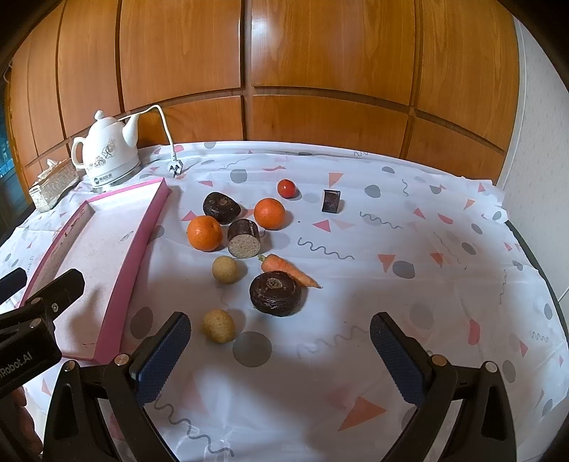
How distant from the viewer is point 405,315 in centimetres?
18.3

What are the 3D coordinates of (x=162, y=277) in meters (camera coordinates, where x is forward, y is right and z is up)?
(0.204, -0.121, -0.031)

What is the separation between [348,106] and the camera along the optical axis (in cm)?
39.8

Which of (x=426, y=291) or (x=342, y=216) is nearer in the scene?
(x=426, y=291)

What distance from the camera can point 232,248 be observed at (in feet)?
0.740

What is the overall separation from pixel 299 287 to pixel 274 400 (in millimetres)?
97

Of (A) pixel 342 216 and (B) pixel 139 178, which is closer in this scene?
(A) pixel 342 216

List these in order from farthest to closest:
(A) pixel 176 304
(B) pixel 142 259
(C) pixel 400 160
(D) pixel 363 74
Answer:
(C) pixel 400 160
(D) pixel 363 74
(B) pixel 142 259
(A) pixel 176 304

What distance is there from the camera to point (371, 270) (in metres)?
0.228

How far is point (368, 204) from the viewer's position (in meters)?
0.333

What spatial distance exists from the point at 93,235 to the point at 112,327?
0.218 m

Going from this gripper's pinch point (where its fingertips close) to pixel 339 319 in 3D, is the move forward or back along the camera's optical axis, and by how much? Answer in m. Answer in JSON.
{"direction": "forward", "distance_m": 0.053}

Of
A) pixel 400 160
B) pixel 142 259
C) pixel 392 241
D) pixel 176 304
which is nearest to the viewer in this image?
pixel 176 304

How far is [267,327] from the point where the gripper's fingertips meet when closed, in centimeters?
5.6

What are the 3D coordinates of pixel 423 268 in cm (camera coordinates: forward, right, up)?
(22.9, 17.9, -2.5)

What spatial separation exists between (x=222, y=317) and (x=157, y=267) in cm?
10.7

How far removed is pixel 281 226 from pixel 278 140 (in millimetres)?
299

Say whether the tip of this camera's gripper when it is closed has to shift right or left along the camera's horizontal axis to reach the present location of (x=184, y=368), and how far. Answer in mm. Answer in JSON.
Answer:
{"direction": "left", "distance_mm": 74}

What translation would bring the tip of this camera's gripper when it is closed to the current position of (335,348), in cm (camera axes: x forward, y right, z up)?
(3.2, 4.5, -4.5)

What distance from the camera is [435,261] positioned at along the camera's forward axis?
0.783ft

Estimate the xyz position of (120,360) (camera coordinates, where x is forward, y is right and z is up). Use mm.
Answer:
(59, -60, -43)

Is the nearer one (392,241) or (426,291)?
(426,291)

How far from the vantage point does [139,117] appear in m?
0.438

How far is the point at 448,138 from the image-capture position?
382mm

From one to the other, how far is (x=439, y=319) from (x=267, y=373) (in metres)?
0.178

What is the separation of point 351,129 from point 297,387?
1.649 ft

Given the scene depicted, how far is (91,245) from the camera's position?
0.237 m
